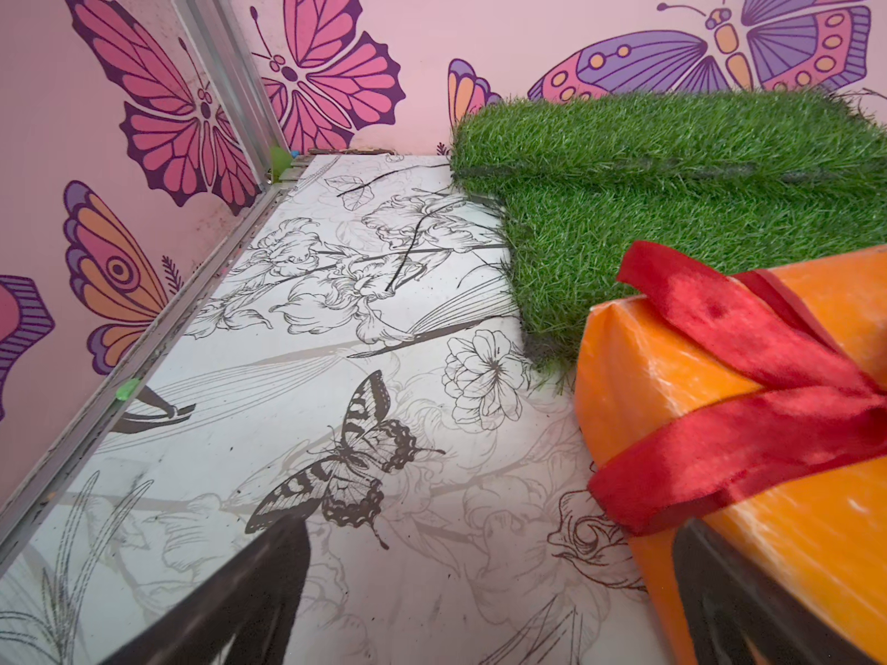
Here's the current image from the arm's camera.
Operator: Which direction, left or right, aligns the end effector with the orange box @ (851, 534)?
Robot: right
